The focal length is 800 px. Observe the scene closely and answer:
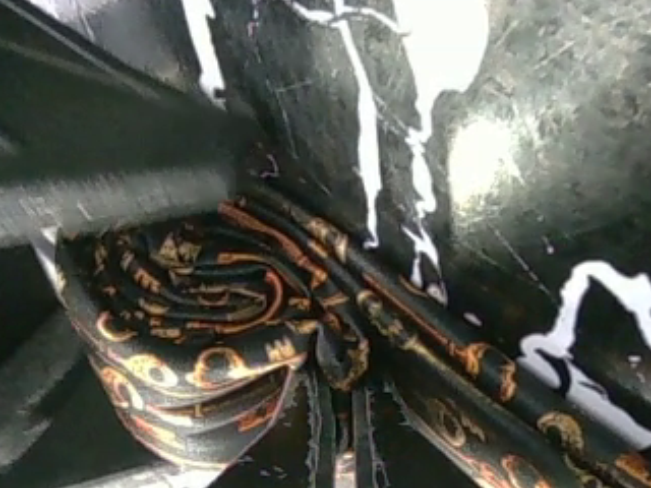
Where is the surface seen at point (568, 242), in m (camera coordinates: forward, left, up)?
(0.089, -0.027, 0.000)

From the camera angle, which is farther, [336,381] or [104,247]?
[104,247]

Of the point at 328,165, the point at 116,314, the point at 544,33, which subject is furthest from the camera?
the point at 116,314

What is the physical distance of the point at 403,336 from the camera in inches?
4.80

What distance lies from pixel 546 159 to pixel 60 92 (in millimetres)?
83

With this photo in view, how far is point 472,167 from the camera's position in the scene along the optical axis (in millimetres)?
93

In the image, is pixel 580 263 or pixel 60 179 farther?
pixel 60 179

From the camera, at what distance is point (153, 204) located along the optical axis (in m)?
0.12

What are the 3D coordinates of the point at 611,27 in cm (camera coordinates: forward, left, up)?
(6.6, -2.4, 1.8)

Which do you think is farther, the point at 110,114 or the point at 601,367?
the point at 110,114

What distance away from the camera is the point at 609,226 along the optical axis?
0.269 ft

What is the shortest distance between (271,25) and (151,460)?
0.10 m

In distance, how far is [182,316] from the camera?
0.454ft

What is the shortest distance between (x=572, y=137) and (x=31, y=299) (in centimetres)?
16.4

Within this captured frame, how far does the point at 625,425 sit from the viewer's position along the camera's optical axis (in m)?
0.10

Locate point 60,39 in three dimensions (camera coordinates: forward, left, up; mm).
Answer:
(136, 44, 34)

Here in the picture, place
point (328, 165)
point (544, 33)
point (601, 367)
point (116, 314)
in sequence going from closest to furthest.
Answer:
point (544, 33), point (601, 367), point (328, 165), point (116, 314)

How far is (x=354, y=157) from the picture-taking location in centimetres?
11.3

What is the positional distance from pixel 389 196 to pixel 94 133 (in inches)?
1.82

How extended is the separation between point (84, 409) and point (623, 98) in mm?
152

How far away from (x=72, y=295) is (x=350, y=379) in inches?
2.24

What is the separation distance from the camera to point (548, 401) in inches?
4.28

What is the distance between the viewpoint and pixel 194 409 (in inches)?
5.54
